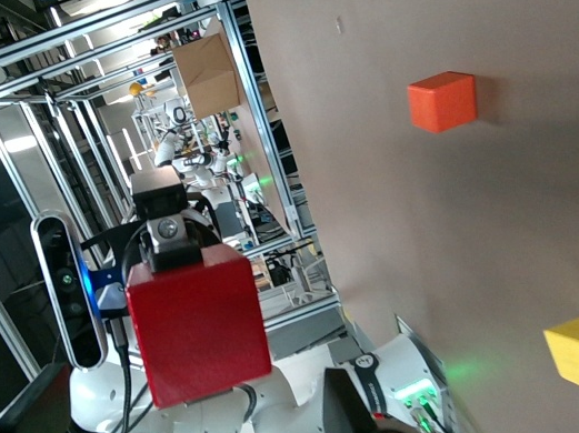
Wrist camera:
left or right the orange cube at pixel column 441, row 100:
Right.
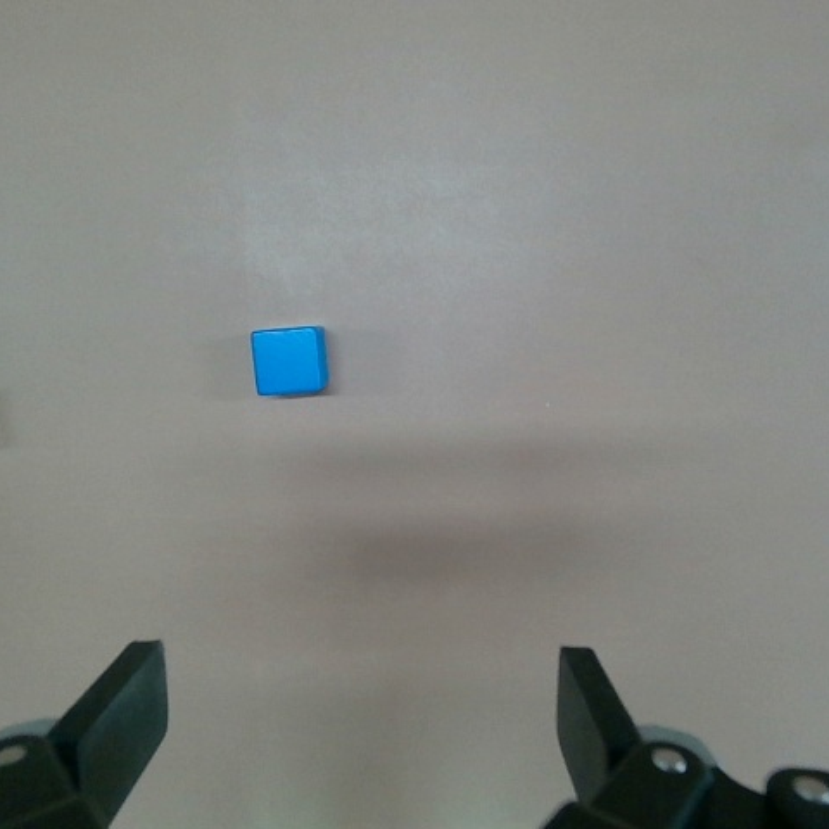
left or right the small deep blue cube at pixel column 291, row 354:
Left.
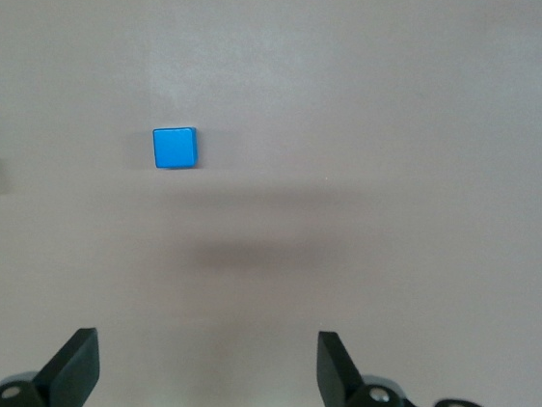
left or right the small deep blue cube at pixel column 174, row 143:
Left.
